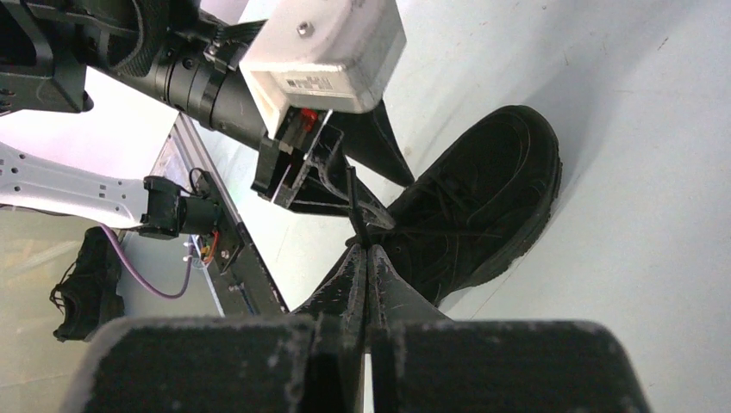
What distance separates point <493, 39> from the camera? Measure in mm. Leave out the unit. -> 368
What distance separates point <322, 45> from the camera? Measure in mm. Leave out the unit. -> 127
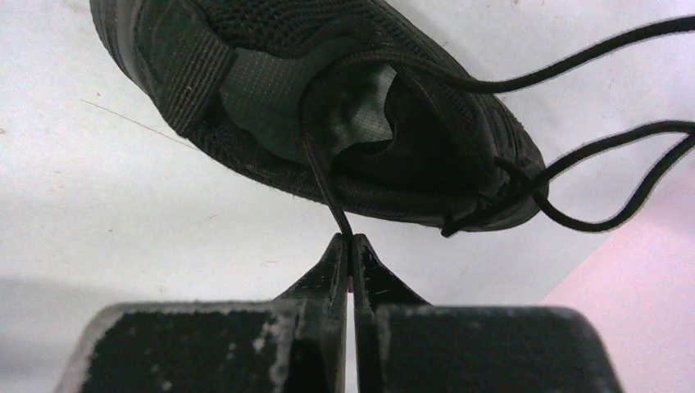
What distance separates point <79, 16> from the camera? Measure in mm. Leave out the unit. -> 141
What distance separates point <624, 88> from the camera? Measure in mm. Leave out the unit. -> 313
